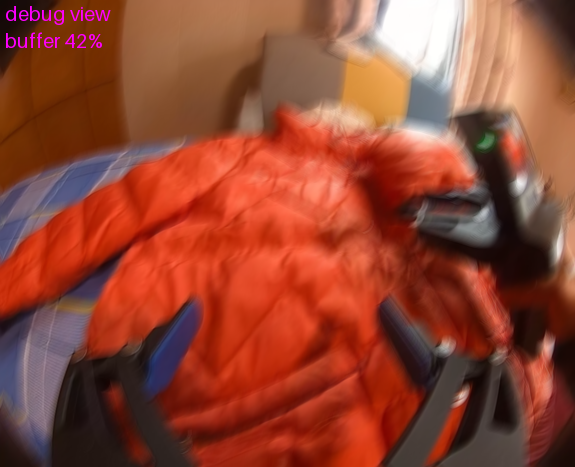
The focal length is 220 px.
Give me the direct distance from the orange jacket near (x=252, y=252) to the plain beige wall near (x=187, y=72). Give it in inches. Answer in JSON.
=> {"result_in": 51.9}
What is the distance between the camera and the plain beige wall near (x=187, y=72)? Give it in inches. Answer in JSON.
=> {"result_in": 34.8}
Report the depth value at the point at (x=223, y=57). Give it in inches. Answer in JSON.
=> {"result_in": 33.5}
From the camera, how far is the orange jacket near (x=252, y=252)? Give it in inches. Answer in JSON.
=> {"result_in": 6.1}
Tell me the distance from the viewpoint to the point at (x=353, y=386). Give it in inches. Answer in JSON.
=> {"result_in": 4.2}
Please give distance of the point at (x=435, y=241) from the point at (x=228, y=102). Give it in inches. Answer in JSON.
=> {"result_in": 50.6}
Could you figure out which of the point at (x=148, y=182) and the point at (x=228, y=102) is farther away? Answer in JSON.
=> {"result": "point at (x=228, y=102)"}
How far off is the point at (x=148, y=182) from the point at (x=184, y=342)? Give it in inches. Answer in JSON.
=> {"result_in": 7.0}
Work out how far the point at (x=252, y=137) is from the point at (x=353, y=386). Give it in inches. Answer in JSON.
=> {"result_in": 13.7}
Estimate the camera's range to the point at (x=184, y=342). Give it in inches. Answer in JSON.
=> {"result_in": 3.5}
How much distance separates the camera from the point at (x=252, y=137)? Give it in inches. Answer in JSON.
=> {"result_in": 12.8}
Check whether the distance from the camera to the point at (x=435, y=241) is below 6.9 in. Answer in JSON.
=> {"result": true}
